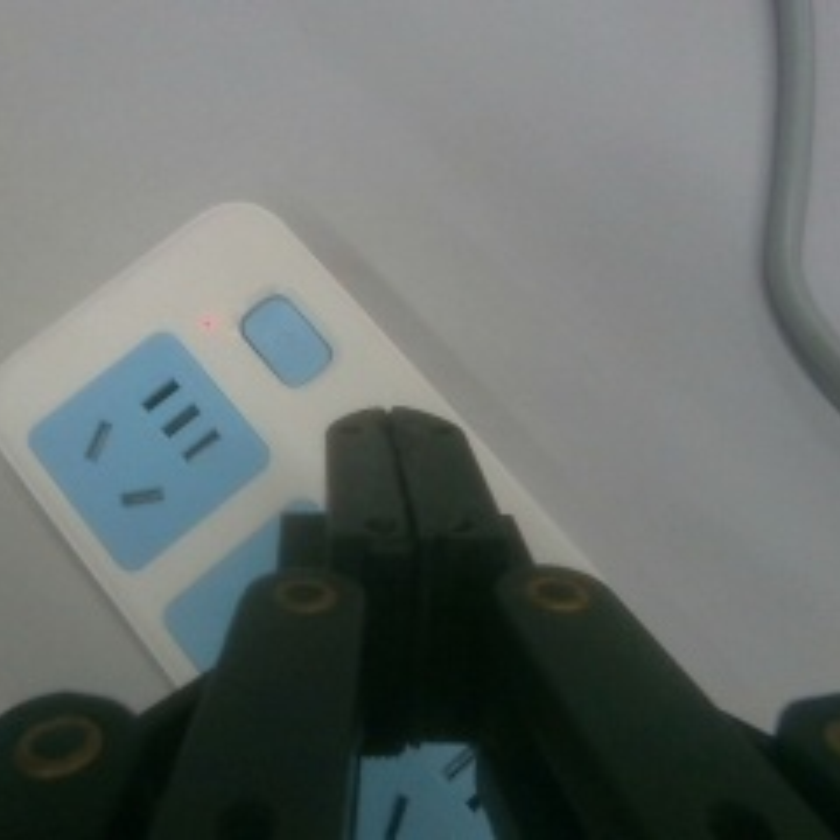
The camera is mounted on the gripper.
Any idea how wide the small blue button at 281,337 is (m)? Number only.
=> 0.011
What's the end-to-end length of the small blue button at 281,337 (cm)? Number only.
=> 1.8
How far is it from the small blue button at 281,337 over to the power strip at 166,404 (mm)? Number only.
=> 25
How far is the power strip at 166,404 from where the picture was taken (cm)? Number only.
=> 14.3
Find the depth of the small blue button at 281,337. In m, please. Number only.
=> 0.145
